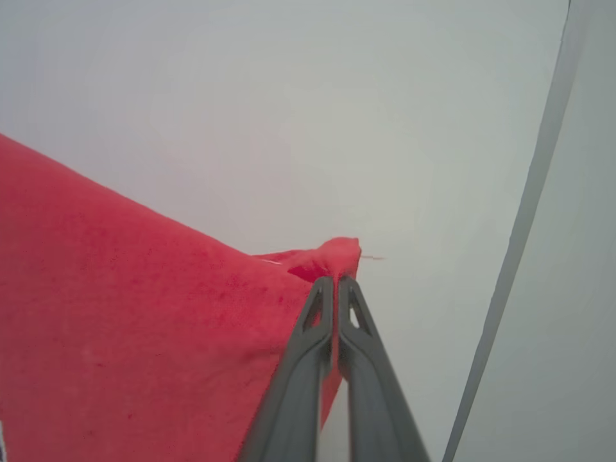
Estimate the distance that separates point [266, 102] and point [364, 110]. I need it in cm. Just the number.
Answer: 10.1
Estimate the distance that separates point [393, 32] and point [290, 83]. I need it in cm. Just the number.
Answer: 11.2
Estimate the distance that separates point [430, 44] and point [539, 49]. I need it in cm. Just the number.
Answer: 11.2
